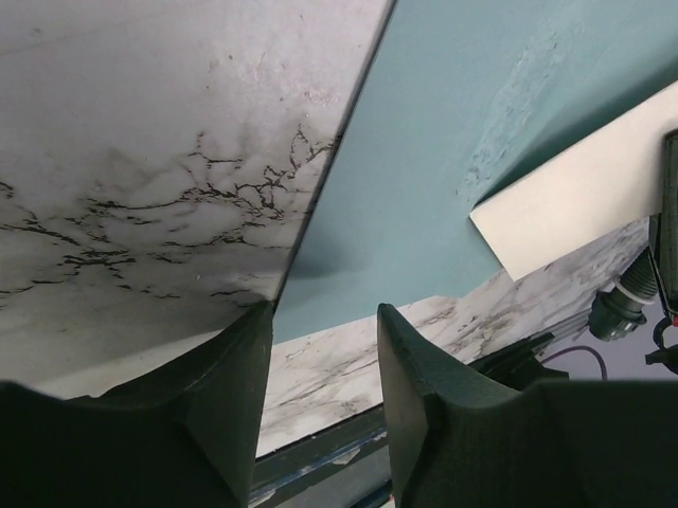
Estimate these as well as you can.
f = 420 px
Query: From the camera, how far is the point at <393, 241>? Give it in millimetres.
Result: 170
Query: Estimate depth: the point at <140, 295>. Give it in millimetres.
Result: 113
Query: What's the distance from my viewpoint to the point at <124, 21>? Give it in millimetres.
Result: 69
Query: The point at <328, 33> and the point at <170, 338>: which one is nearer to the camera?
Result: point at <328, 33>
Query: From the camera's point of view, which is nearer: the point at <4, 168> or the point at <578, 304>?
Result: point at <4, 168>
